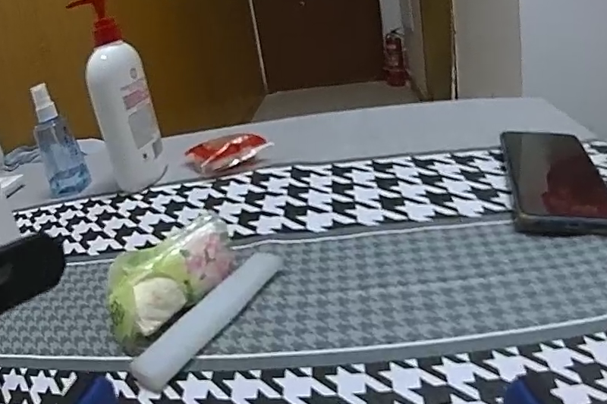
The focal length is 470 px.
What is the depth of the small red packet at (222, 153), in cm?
46.4
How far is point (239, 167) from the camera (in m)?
0.44
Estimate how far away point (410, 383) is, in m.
0.20
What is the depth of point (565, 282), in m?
0.23
